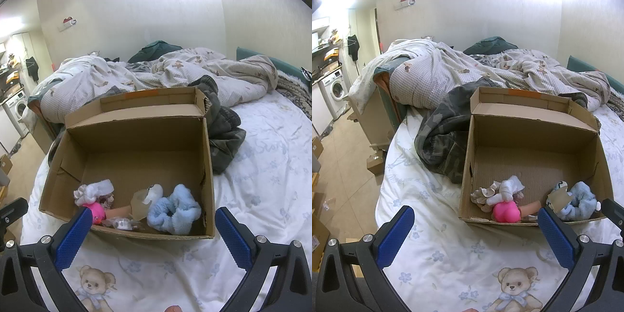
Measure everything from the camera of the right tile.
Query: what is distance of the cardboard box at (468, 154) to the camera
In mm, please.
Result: I'd say 227 millimeters.
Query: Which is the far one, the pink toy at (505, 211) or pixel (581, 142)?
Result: Pixel (581, 142), I'd say.
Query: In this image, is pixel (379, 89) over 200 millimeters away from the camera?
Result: Yes.
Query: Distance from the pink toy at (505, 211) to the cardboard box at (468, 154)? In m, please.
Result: 0.11 meters or so.
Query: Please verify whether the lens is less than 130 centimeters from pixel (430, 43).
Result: Yes.
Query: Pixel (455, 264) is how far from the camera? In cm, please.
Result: 20 centimeters.
